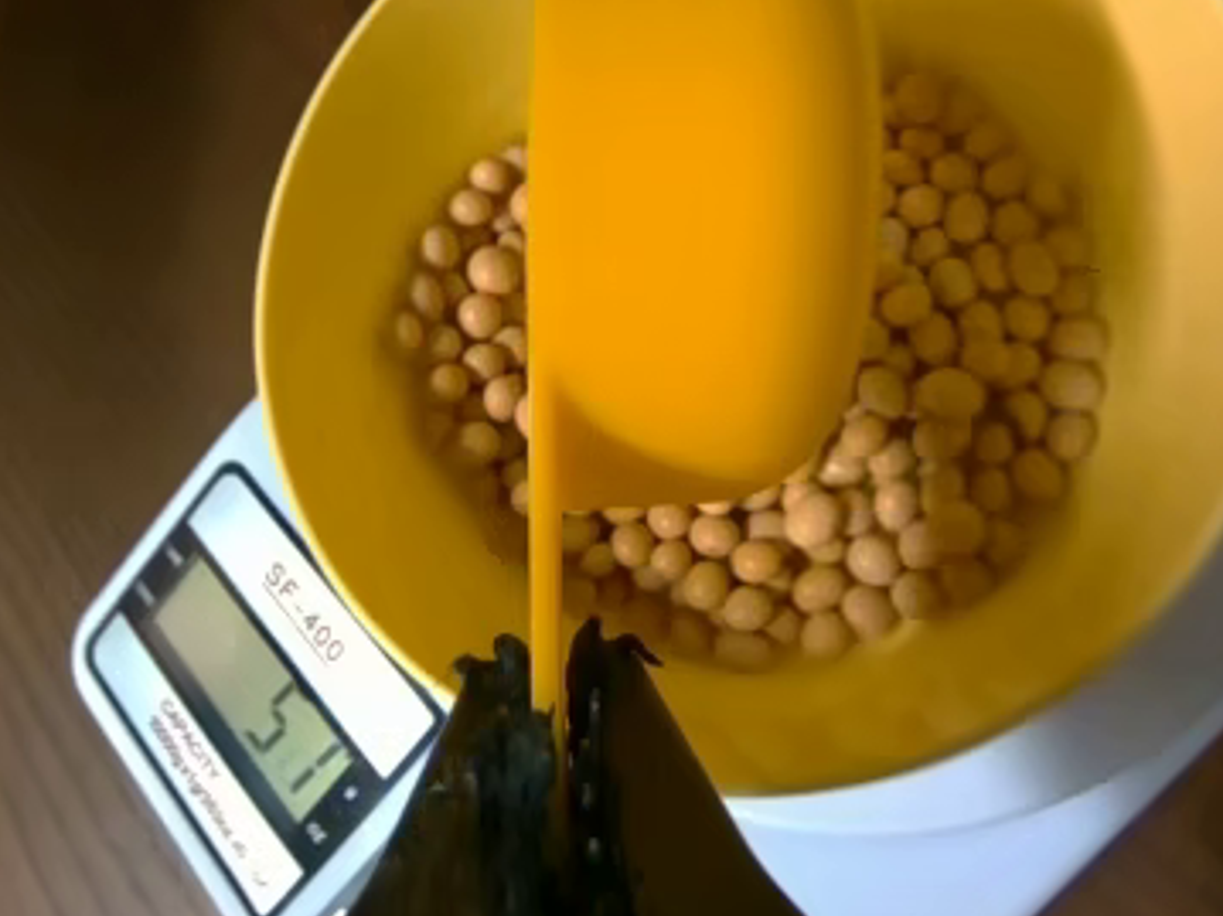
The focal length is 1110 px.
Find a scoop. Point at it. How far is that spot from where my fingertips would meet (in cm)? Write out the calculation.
Where the fingertips would meet: pixel (522, 762), depth ≈ 9.5 cm
Scoop: pixel (706, 59), depth ≈ 9.4 cm
Forward = object depth - fingertip depth = 9.4 - 9.5 = -0.1 cm
Right of the fingertips ≈ 1.6 cm
Down from the fingertips ≈ -6.0 cm
Distance = √(forward² + right² + down²) = √((-0.1)² + 1.6² + (-6.0)²) = 6.2 cm
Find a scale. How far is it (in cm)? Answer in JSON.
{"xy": [257, 706], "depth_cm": 20.7}
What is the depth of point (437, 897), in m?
0.064
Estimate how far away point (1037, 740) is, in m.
0.144
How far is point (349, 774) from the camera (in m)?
0.196
